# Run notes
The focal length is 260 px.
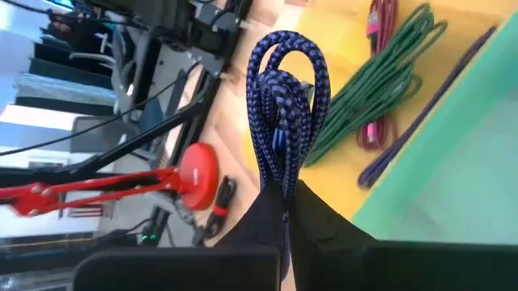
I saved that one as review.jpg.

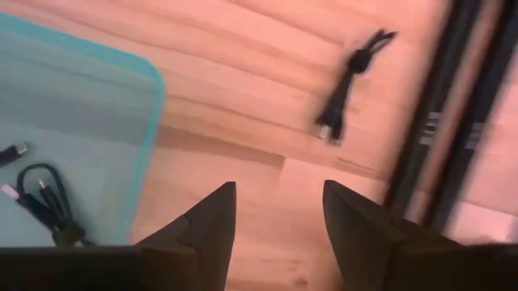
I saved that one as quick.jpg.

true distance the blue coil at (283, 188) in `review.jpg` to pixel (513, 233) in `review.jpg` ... 204 mm.
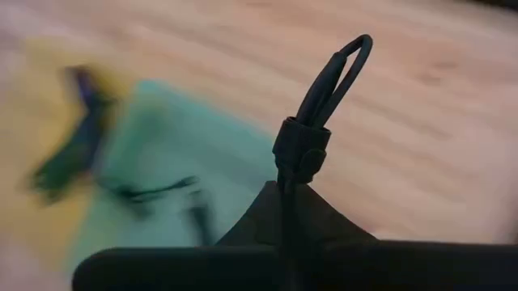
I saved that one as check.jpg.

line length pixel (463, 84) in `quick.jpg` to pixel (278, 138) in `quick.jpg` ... 198 mm.
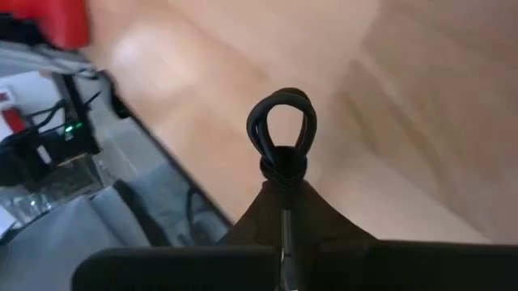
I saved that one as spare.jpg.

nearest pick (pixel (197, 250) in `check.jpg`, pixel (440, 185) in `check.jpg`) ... Pixel (197, 250) in `check.jpg`.
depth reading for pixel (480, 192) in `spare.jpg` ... 81 mm.
